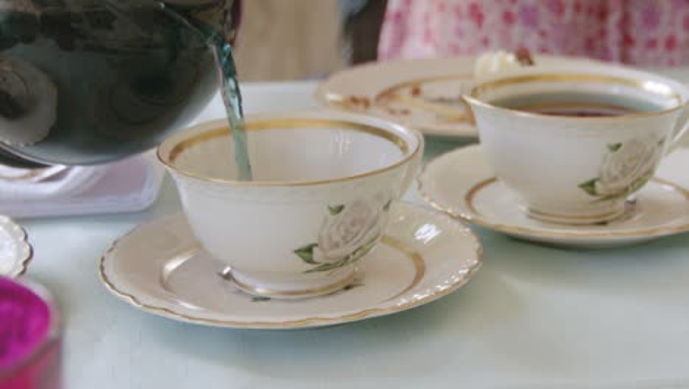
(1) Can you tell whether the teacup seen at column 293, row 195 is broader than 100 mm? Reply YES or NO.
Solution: NO
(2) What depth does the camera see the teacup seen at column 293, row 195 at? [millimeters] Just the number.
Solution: 554
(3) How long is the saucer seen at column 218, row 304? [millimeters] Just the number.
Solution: 144
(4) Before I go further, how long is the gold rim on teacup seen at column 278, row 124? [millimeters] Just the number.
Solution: 104
